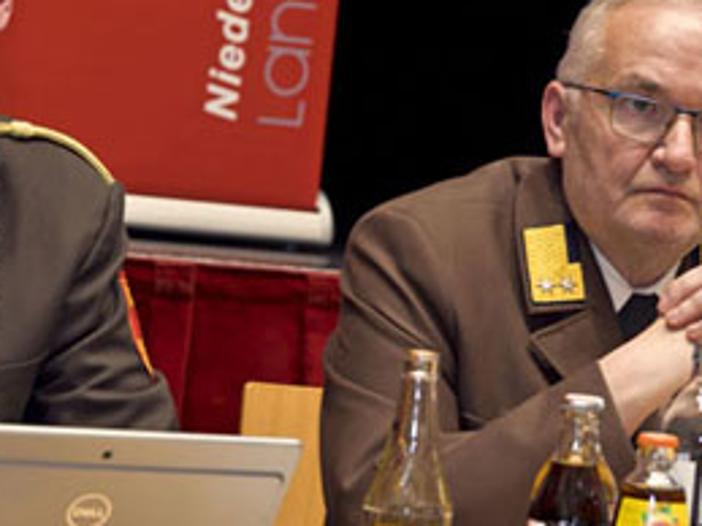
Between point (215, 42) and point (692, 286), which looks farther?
point (215, 42)

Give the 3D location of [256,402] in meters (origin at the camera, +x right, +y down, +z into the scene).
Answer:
(-0.12, 0.18, 2.36)

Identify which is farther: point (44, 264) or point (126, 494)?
point (44, 264)

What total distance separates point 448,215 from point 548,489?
0.80 m

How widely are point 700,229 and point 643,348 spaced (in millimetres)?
307

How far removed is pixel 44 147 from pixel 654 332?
30.9 inches

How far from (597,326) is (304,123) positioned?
134 centimetres

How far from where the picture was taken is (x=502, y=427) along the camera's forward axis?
191cm

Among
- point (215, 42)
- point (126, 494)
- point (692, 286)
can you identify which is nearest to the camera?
point (126, 494)

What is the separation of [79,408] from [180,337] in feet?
3.96

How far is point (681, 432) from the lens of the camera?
1820 mm

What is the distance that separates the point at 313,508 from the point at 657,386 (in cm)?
60

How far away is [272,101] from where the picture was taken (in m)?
3.42

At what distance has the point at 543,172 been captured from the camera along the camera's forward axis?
233 centimetres

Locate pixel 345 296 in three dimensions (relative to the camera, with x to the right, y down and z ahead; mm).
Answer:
(-7, 40, 2212)

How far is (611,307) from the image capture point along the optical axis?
223cm

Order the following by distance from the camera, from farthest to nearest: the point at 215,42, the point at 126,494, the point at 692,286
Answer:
the point at 215,42, the point at 692,286, the point at 126,494

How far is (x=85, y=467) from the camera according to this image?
1326 millimetres

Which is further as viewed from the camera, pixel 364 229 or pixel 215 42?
pixel 215 42

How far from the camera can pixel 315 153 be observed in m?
3.48

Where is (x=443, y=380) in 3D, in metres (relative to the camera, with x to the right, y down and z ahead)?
(0.10, 0.13, 2.13)

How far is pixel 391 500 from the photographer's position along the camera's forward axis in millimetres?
1483

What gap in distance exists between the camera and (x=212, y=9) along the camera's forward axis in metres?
3.36
